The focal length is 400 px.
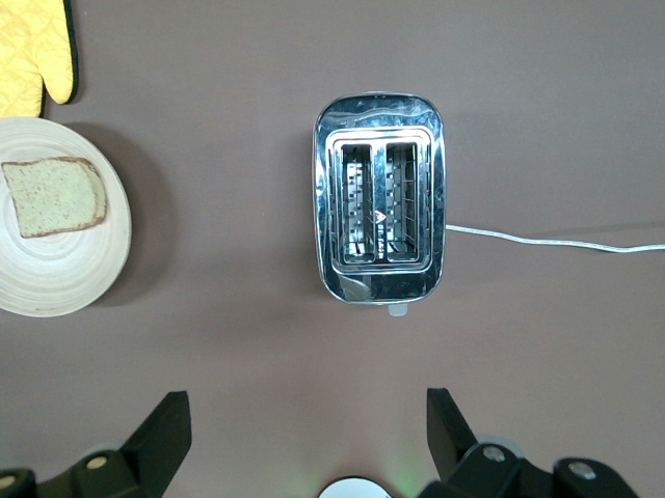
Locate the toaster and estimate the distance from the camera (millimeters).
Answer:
(380, 212), 483 millimeters

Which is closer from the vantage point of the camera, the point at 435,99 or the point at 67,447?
the point at 435,99

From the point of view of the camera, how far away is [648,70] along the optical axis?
61.4 cm

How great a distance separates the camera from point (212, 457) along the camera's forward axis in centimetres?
72.9

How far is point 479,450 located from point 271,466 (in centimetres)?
72.7

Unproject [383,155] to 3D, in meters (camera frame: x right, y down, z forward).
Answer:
(0.057, -0.111, 0.465)

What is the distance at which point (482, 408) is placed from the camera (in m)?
0.706

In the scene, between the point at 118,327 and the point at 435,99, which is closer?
the point at 435,99

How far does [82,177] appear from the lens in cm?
61.9

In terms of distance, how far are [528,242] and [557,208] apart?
0.071m

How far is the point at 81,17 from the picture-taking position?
61.3cm

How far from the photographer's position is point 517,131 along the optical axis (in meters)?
0.631

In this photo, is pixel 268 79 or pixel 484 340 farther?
pixel 484 340

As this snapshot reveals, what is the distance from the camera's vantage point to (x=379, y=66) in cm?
61.8

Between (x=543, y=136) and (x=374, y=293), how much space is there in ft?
1.284

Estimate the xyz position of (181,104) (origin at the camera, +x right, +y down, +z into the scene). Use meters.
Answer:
(-0.243, -0.232, 0.632)

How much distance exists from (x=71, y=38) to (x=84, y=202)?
9.82 inches

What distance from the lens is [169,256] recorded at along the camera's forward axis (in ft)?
2.208
